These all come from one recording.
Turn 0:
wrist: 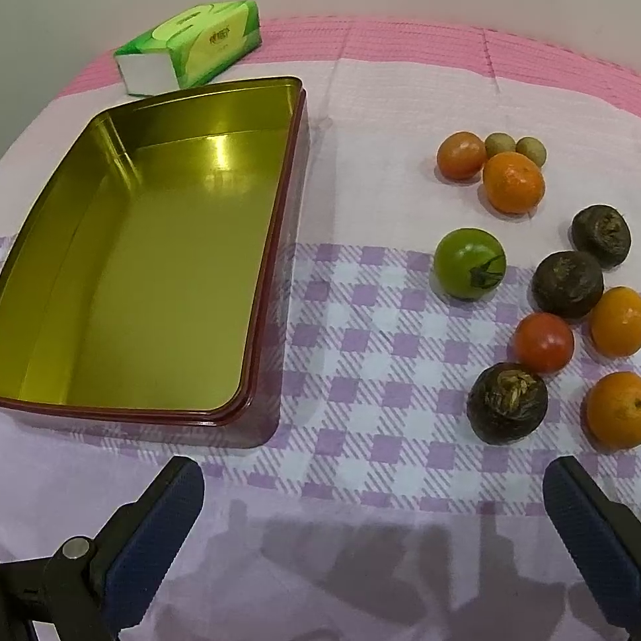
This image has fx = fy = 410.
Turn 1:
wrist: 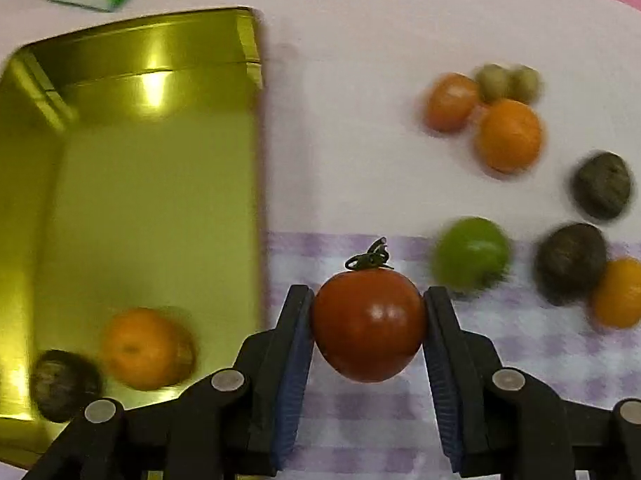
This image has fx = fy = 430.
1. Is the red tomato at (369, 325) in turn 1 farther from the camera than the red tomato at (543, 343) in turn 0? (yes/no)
No
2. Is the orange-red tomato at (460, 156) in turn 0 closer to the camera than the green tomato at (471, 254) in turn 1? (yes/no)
No
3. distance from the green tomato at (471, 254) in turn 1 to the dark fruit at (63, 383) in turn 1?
20.3 centimetres
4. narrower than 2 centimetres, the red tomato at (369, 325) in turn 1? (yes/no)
No
